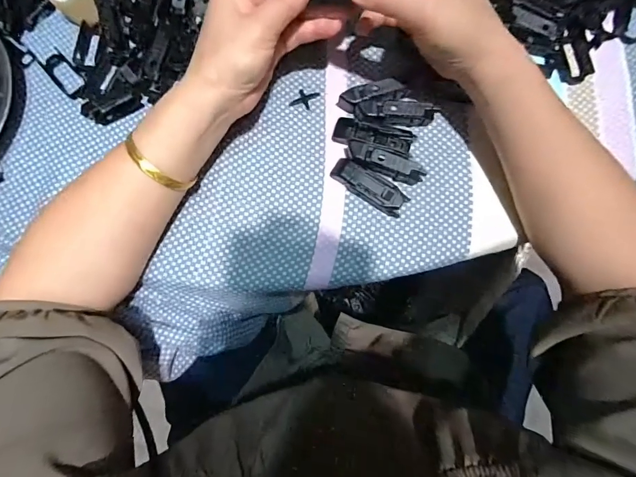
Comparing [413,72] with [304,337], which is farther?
[304,337]

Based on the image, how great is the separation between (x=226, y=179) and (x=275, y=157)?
46 mm

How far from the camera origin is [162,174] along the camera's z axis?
263 mm

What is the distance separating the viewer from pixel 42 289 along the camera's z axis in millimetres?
270

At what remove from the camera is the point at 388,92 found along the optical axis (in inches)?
12.26

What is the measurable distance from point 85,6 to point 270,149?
0.695 ft

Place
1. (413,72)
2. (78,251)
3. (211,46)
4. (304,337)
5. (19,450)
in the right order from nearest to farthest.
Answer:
1. (19,450)
2. (211,46)
3. (78,251)
4. (413,72)
5. (304,337)

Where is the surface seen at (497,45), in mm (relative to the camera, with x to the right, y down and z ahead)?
(119, -128, 250)

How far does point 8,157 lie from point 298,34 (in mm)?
278

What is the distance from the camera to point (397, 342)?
1.808 ft

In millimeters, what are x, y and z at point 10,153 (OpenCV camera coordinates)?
(-273, -76, 336)

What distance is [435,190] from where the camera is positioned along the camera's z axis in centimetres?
31.7

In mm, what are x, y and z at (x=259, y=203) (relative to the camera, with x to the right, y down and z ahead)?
(-49, -29, 319)

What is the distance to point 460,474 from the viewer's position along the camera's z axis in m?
0.239

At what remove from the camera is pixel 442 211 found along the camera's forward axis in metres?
0.313

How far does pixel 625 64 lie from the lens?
0.332 metres

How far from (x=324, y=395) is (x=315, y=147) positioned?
0.711ft

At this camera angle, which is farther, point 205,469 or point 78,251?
point 78,251

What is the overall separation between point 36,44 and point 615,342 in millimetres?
523

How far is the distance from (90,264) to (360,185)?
21.6cm

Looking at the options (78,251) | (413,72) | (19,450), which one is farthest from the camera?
(413,72)

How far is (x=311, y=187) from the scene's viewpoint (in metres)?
0.321
